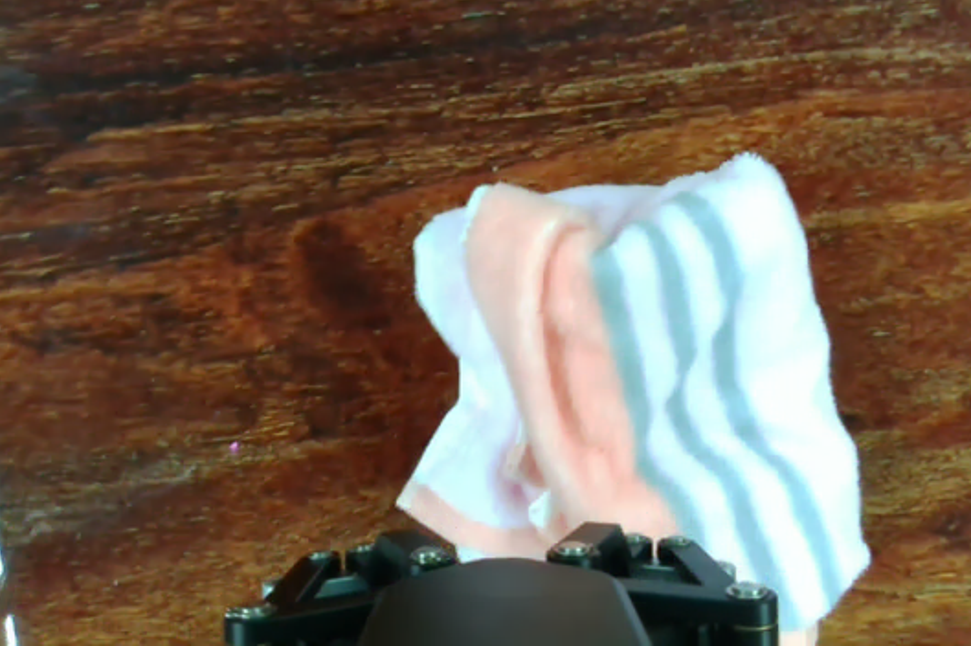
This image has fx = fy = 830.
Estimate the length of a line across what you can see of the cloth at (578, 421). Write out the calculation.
Physical span ≈ 16.7 cm
Edge pixels: (431, 439), (832, 391)
Apparent span = √((832 − 431)² + (439 − 391)²) = 404 px
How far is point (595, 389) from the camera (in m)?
0.298
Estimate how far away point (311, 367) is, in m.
0.367
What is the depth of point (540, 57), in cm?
34.8
